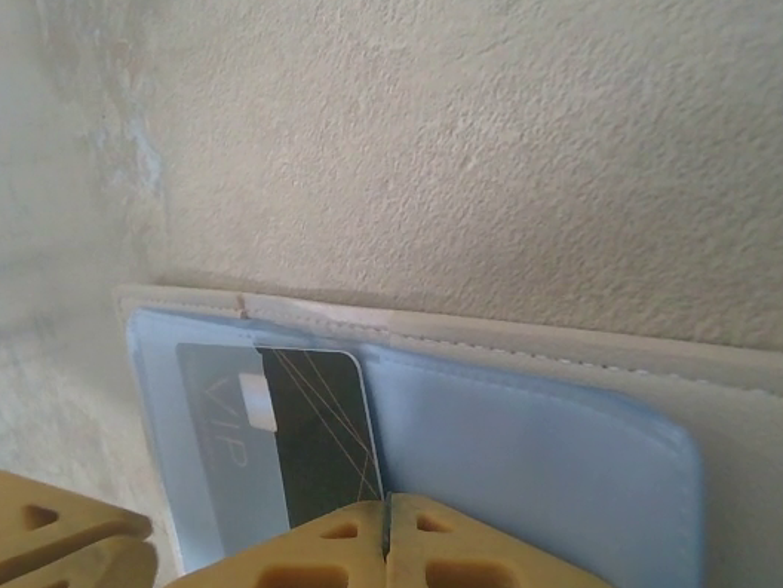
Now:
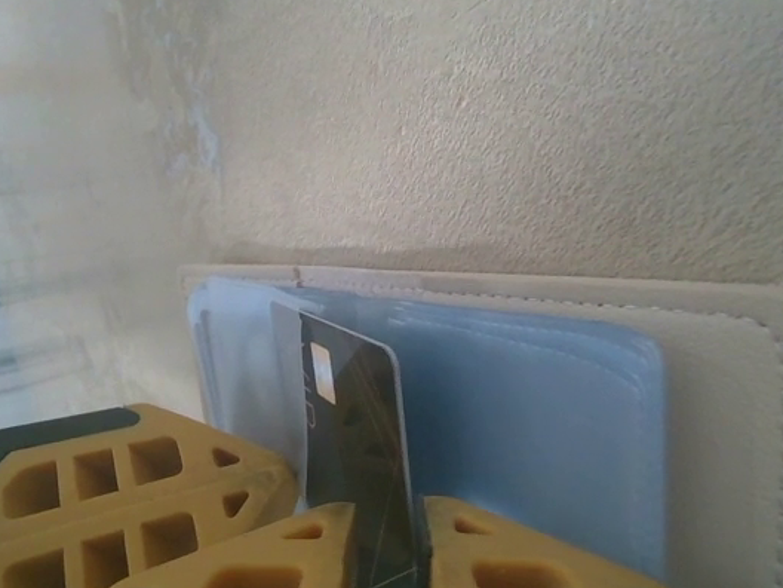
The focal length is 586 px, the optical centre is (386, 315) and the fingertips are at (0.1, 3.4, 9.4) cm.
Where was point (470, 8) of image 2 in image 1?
[482, 50]
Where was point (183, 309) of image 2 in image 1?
[121, 332]
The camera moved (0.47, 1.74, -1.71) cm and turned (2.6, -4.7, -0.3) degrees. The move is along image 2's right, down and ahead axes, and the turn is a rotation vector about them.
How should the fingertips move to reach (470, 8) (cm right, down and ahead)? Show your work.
Match in image 1: (482, 50)
Lens distortion: small
Without the rotation = (482, 50) rotated by (-2.6, 4.7, 0.3) degrees = (531, 78)
Disparity in y = 78 - 8 = 70 px
Pixels from centre = 78 - 315 = -237 px
Depth = (focal length · move down - pixels from centre · move ahead) / disparity = (586 · 1.74 - (-237) · (-1.71)) / 70 = (1019.64 - 405.27) / 70 = 614.37 / 70 = 8.8 cm
Right of the camera = (x - centre x) · depth / focal length = (470 - 386) · 8.8 / 586 = 1.3 cm
Down from the camera = (y - centre y) · depth / focal length = (8 - 315) · 8.8 / 586 = -4.6 cm
From the fingertips = (right, down, depth) - fingertips = (1.3, -4.6, 8.8) - (0.1, 3.4, 9.4) = (1.2, -8.0, -0.6) cm
Between the fingers? no
